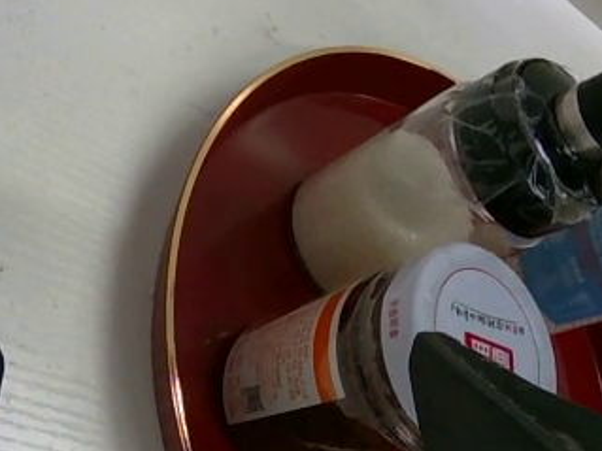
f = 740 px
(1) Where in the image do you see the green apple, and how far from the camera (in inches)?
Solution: I don't see any green apple in this image.
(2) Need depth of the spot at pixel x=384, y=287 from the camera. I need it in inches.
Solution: It's about 8.3 inches away.
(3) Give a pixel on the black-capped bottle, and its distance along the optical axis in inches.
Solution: x=467, y=172, 9.6 inches
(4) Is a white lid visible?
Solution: yes
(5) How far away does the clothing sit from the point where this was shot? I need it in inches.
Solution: No clothing in view, so I can't say.
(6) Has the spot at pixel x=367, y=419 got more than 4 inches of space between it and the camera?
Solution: yes
